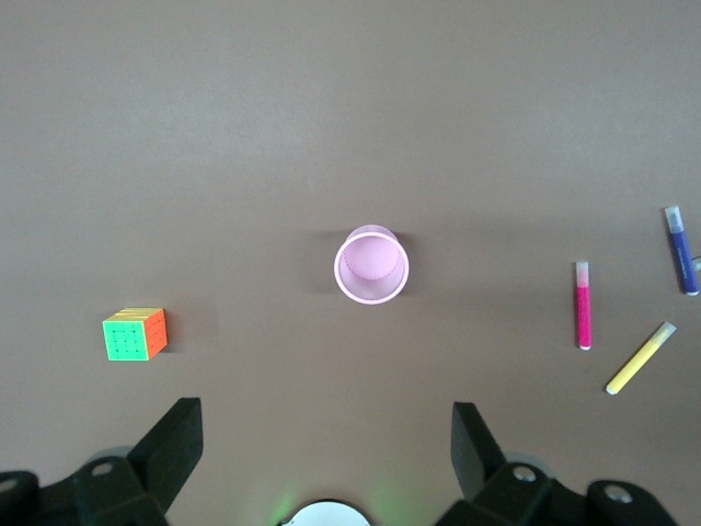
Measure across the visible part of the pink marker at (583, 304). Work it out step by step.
Real size ≈ 13.0 cm
Edges: (582, 262), (585, 350)
Apparent size = √((585 − 582)² + (350 − 262)²) = 88 px
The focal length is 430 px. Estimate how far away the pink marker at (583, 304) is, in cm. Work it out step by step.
Distance = focal length × real size / apparent size = 430 × 13.0 / 88 = 63.5 cm
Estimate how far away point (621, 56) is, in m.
0.535
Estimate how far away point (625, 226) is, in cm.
58.3
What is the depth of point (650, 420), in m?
0.644
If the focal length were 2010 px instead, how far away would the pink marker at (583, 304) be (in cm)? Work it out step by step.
Distance = focal length × real size / apparent size = 2010 × 13.0 / 88 = 296.9 cm
